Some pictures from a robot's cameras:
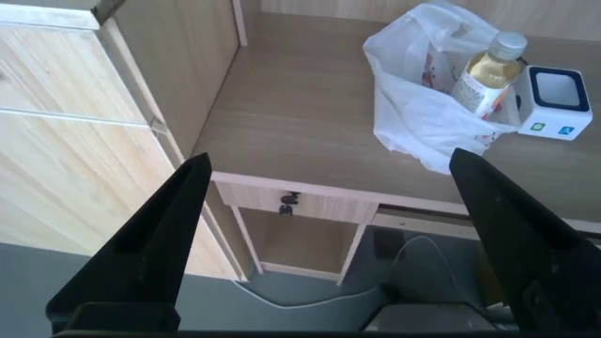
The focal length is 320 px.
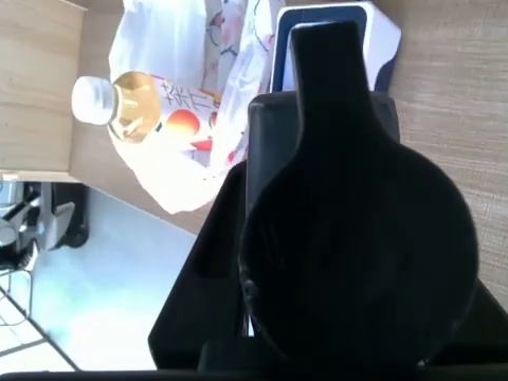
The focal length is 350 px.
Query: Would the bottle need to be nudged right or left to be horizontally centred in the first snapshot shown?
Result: left
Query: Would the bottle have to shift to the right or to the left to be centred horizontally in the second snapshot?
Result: right
